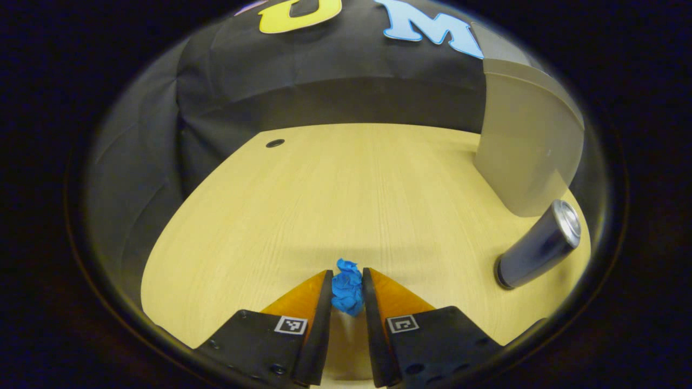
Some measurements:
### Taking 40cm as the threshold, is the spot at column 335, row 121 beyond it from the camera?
yes

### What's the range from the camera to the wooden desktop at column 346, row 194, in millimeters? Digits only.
258

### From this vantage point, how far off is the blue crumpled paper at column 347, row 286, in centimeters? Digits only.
11.2

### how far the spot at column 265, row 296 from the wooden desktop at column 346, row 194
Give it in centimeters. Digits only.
19.1

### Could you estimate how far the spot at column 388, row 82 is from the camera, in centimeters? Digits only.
39.6

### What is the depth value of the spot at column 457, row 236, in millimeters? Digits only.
184

